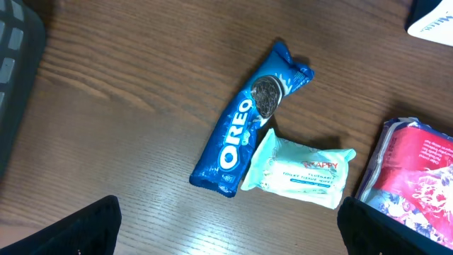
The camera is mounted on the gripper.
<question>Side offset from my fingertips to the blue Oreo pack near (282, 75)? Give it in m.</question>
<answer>Right: 0.061 m</answer>
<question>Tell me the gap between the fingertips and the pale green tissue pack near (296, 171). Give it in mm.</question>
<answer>184 mm</answer>
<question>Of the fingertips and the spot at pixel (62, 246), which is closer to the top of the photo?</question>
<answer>The fingertips</answer>
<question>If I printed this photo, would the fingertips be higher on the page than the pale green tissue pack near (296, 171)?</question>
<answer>No</answer>
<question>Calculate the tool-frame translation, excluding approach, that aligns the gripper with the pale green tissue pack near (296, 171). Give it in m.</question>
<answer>Right: 0.077 m, down: 0.086 m</answer>
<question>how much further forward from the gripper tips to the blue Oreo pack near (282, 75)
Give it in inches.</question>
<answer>7.5 in</answer>
